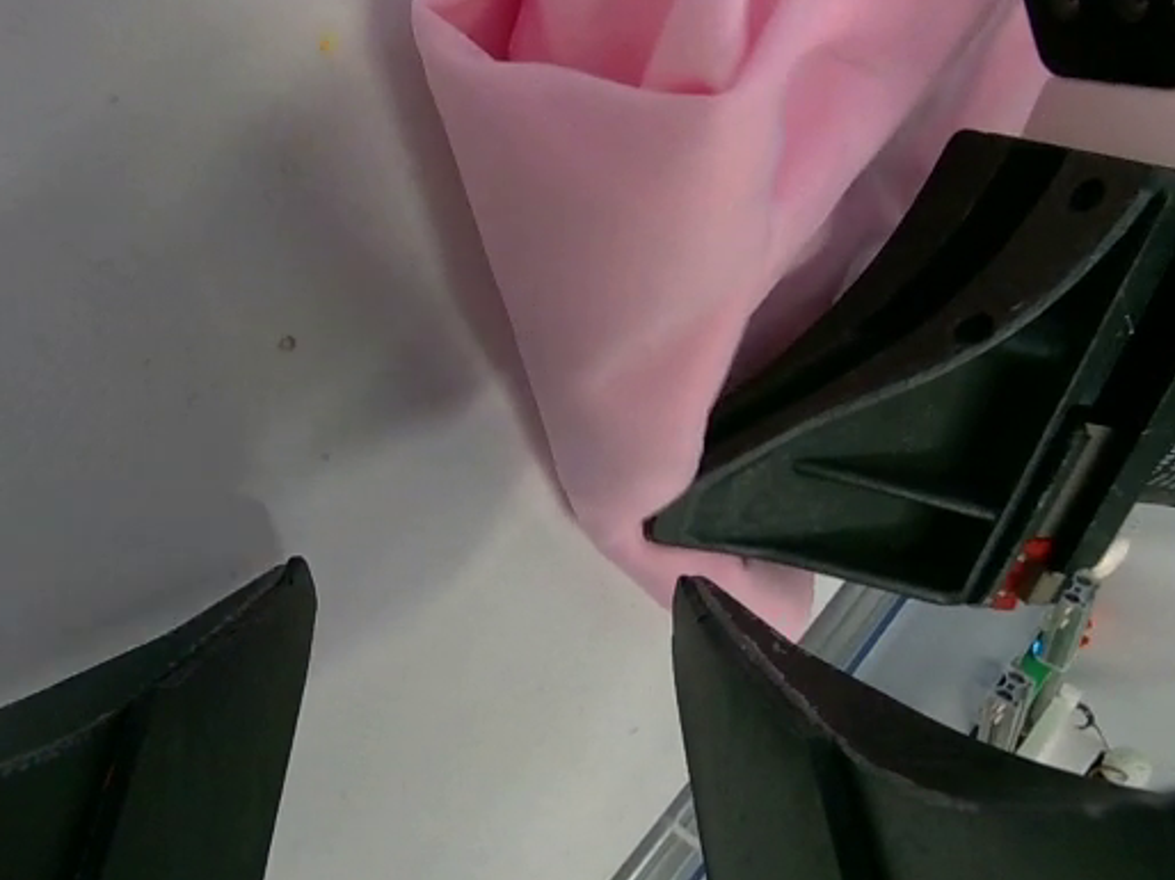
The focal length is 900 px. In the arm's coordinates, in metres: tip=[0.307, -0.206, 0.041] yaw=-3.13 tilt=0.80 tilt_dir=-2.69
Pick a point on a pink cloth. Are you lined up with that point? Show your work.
Pink cloth: at (696, 120)
Where the gripper would land if it went straight down: (378, 509)
Gap right in the image ~ 0.037 m
Gap up in the image ~ 0.071 m
Image right, in the arm's axes = (cos(yaw), sin(yaw)) = (cos(-3.13), sin(-3.13)) = (-1.000, -0.012)
Image up, in the arm's axes = (-sin(yaw), cos(yaw)) = (0.012, -1.000)
Move = gap right * image right + gap up * image up = 0.037 * (-1.000, -0.012) + 0.071 * (0.012, -1.000) = (-0.036, -0.071) m
Target = tip + move = (0.307, -0.206) + (-0.036, -0.071) = (0.271, -0.277) m
Length of the move = sqrt((-0.036)**2 + (-0.071)**2) = 0.080 m
Lined up (within 0.02 m)? 0.080 >= 0.02, so no
